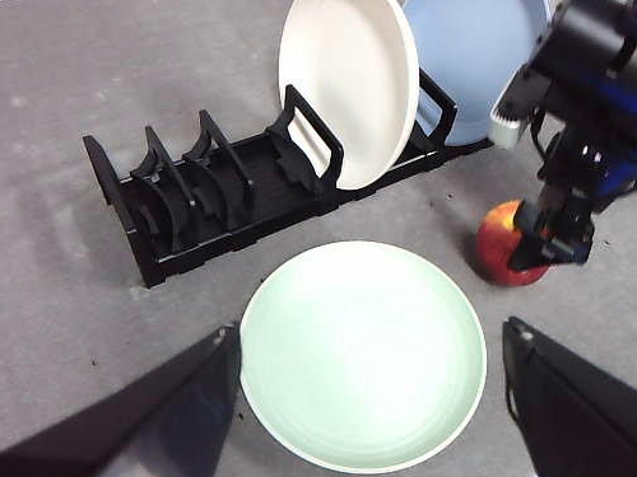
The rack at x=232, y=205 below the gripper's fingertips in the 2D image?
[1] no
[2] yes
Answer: 1
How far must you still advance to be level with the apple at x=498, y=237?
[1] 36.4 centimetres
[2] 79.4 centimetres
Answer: 1
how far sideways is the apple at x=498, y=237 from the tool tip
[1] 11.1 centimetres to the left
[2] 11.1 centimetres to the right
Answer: 2
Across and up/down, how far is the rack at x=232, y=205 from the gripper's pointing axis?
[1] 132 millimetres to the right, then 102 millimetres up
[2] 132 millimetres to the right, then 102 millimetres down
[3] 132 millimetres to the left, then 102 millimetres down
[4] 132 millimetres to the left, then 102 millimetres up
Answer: 3
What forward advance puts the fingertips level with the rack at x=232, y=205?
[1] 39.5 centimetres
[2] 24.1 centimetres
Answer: 1
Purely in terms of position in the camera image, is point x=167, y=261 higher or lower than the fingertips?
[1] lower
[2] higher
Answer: 2
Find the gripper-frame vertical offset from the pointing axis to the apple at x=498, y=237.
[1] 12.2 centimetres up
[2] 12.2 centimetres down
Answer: 2
